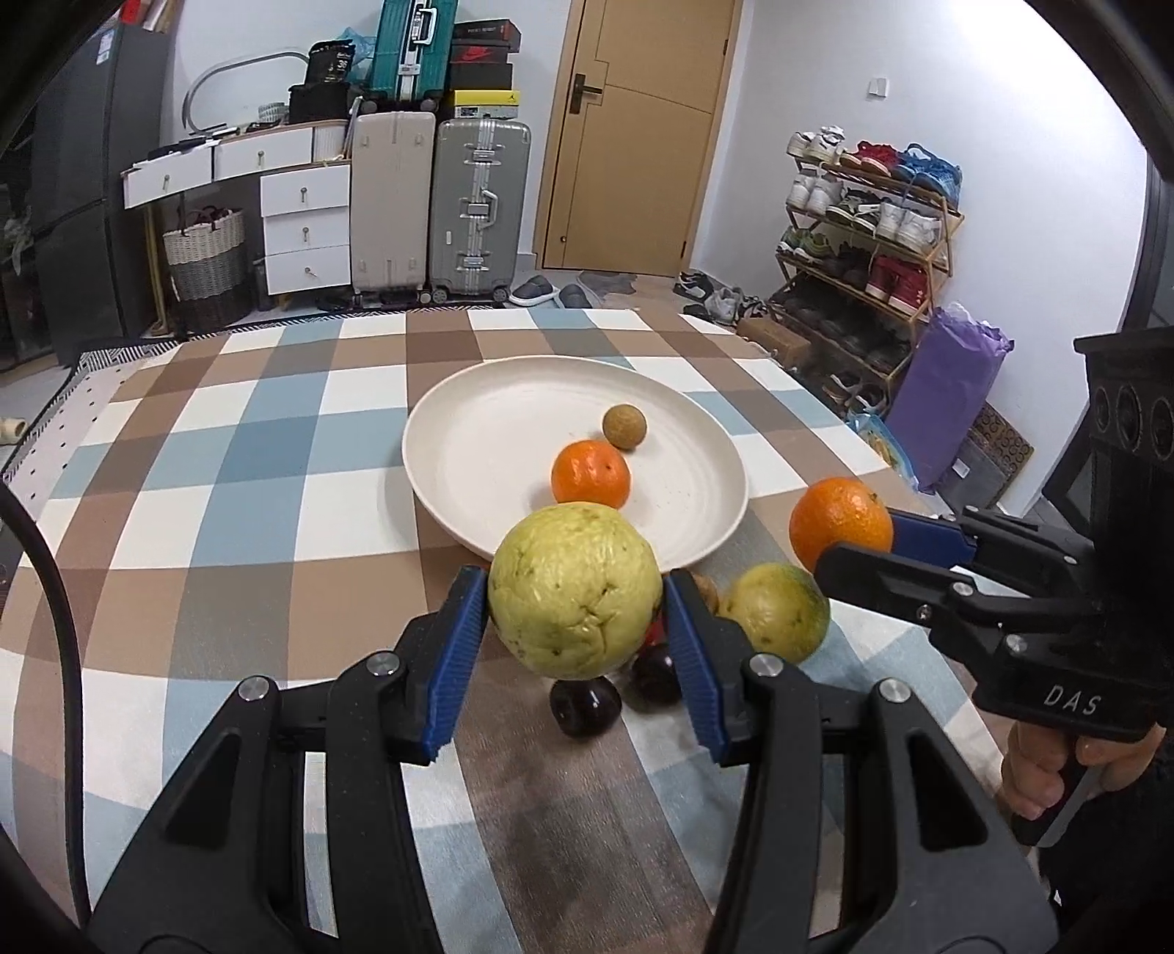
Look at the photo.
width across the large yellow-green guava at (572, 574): 0.04 meters
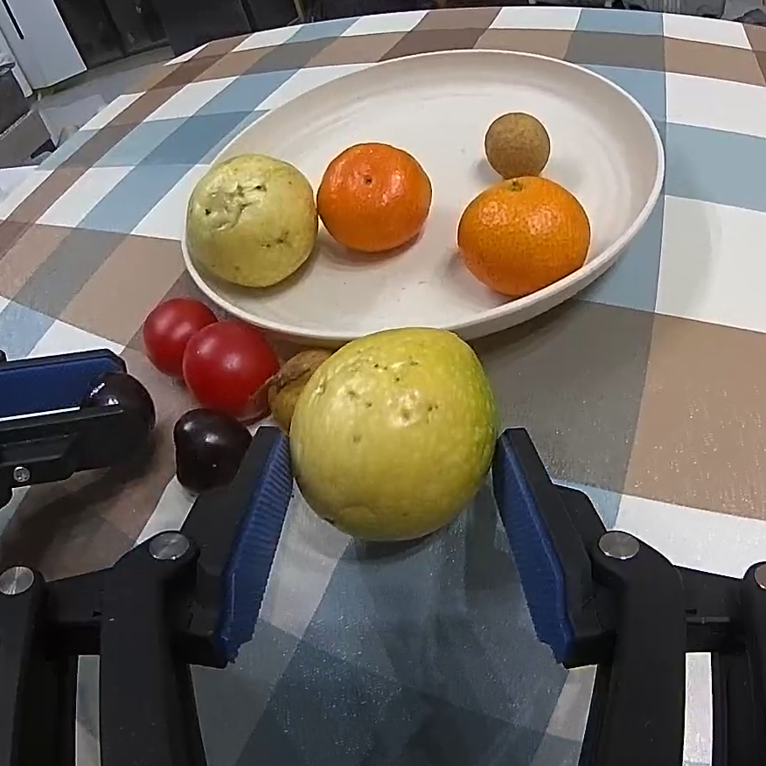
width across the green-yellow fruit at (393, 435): 0.05 meters
